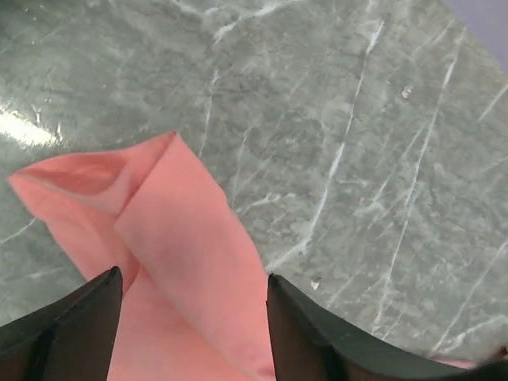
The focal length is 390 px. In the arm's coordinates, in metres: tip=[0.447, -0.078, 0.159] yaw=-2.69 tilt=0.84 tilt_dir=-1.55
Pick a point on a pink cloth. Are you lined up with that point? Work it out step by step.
Pink cloth: at (143, 209)
Where the gripper would land, going straight down: (119, 235)
Offset right in the picture ≈ 0.016 m
Offset up in the picture ≈ 0.018 m
Picture right, in the arm's axes = (cos(yaw), sin(yaw)) = (cos(-2.69), sin(-2.69)) = (-0.900, -0.436)
Picture up, in the arm's axes = (-sin(yaw), cos(yaw)) = (0.436, -0.900)
Move = offset right * picture right + offset up * picture up = 0.016 * (-0.900, -0.436) + 0.018 * (0.436, -0.900) = (-0.007, -0.023) m
Goal = tip + move = (0.447, -0.078) + (-0.007, -0.023) = (0.440, -0.101) m
Length of the move = sqrt((-0.007)^2 + (-0.023)^2) = 0.024 m
Lined up (within 0.02 m)? 0.024 >= 0.02, so no
